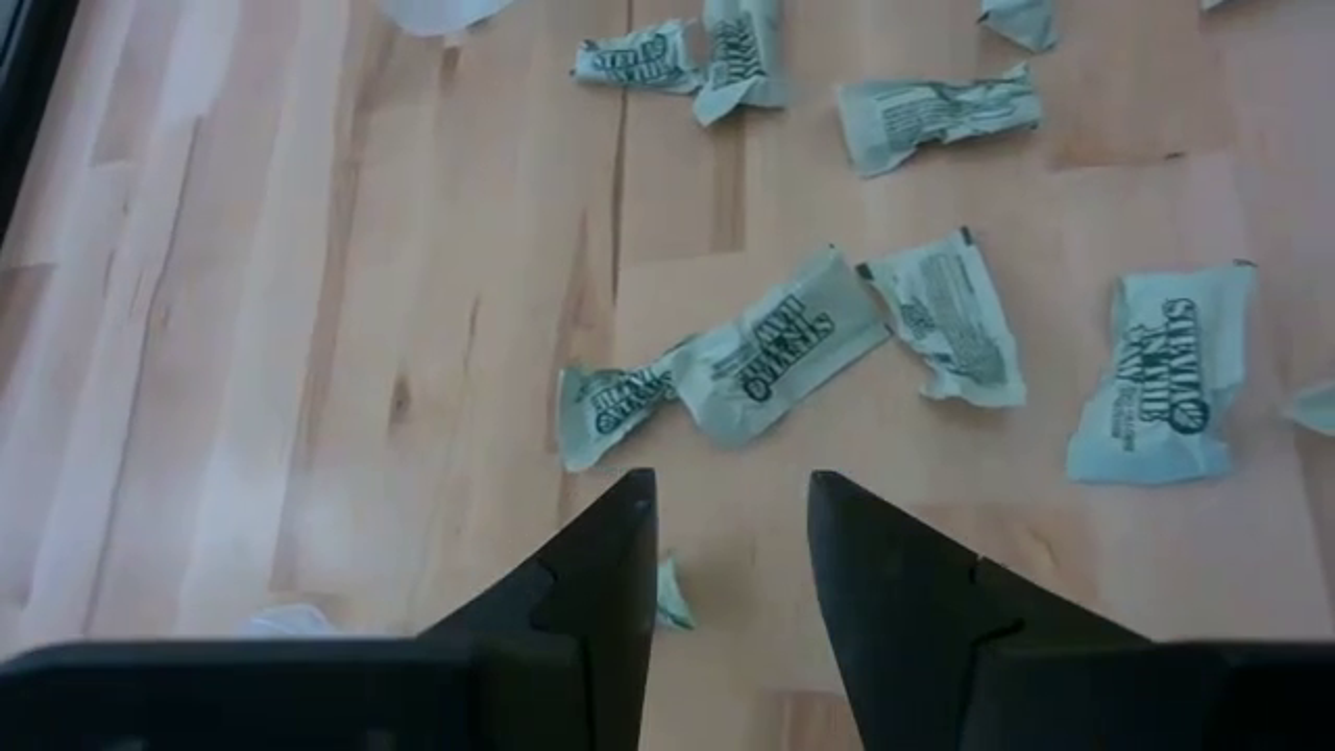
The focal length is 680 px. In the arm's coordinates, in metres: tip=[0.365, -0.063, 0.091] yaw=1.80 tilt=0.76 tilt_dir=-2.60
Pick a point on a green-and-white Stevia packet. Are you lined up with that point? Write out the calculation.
Green-and-white Stevia packet: at (1148, 441)
Where the gripper would land if it went straight down: (798, 556)
Error right in the image ~ 0.085 m
Error up in the image ~ 0.022 m
Image right, in the arm's axes = (cos(yaw), sin(yaw)) = (cos(1.80), sin(1.80)) = (-0.227, 0.974)
Image up, in the arm's axes = (-sin(yaw), cos(yaw)) = (-0.974, -0.227)
Move = error right * image right + error up * image up = 0.085 * (-0.227, 0.974) + 0.022 * (-0.974, -0.227) = (-0.041, 0.078) m
Target = tip + move = (0.365, -0.063) + (-0.041, 0.078) = (0.324, 0.015) m
Length of the move = sqrt((-0.041)**2 + 0.078**2) = 0.088 m
Lined up (within 0.02 m)? 0.088 >= 0.02, so no
